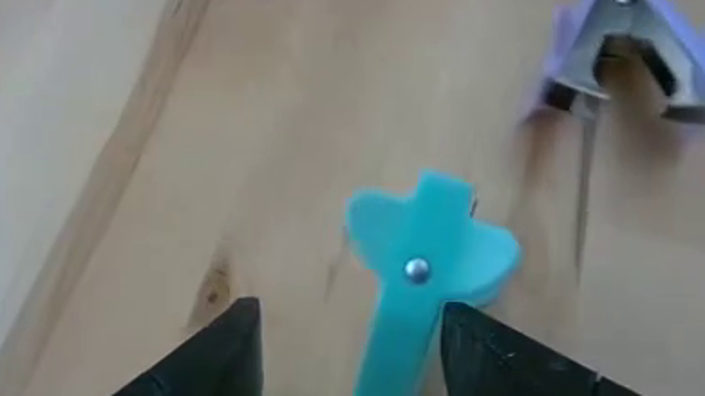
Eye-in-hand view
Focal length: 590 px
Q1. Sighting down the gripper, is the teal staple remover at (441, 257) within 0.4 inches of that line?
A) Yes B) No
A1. B

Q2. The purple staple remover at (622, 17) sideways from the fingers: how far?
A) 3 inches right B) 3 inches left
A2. A

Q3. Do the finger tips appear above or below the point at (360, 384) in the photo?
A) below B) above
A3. B

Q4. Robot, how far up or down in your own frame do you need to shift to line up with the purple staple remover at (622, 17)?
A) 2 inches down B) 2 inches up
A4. B

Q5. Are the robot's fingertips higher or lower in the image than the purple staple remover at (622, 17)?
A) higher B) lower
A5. B

